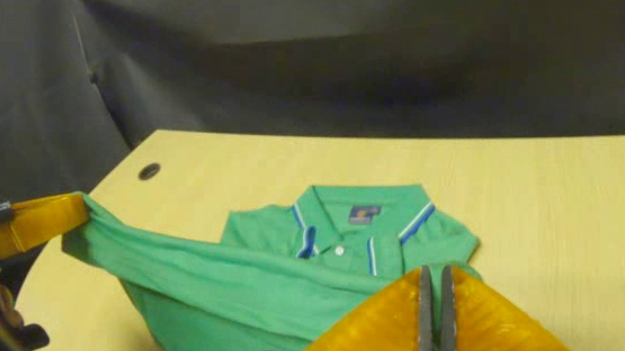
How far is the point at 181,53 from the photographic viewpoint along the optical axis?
660 mm

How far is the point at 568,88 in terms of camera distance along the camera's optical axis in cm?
35.6

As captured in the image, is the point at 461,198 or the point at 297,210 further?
the point at 297,210

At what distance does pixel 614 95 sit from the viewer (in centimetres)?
32.5

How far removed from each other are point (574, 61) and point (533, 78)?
0.062m

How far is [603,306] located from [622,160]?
0.749ft

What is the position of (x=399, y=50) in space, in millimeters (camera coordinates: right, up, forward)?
(109, 188, 439)

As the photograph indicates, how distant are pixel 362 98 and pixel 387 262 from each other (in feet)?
1.008

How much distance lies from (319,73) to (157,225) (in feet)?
1.219

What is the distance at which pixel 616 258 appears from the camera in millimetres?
245

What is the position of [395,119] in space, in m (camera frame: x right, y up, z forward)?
(0.129, 0.098, 0.541)

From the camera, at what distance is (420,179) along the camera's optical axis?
43.0 centimetres

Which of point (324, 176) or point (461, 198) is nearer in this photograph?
point (461, 198)

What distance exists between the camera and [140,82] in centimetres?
83.1

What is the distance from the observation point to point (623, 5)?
237 millimetres

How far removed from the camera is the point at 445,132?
51.3cm

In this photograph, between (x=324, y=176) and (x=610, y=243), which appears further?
(x=324, y=176)

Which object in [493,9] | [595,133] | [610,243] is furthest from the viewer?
[595,133]

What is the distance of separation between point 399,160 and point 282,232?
18.9cm

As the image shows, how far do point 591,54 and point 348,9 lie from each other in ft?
1.064

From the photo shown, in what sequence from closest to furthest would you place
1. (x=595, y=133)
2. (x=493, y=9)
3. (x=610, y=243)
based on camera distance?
(x=610, y=243) → (x=493, y=9) → (x=595, y=133)

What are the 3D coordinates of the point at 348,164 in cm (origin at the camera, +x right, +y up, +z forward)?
(5.0, 1.7, 49.7)

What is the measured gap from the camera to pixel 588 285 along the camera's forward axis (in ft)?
0.796
